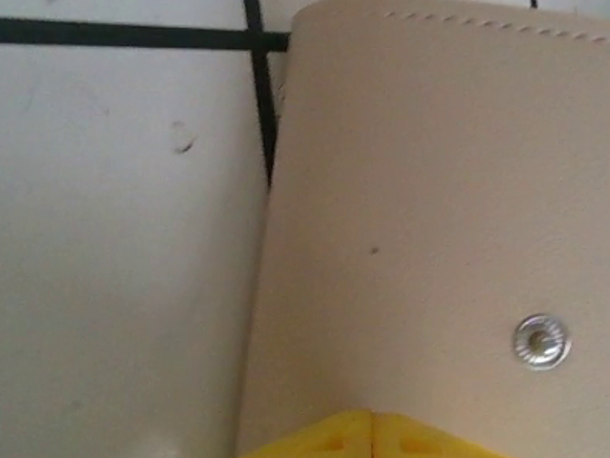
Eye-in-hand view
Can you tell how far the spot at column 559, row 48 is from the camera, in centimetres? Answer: 9.3cm
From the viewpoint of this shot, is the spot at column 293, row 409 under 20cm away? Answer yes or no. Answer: yes
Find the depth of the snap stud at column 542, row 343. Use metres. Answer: 0.092m
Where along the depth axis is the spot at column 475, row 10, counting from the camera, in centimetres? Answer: 9.3cm
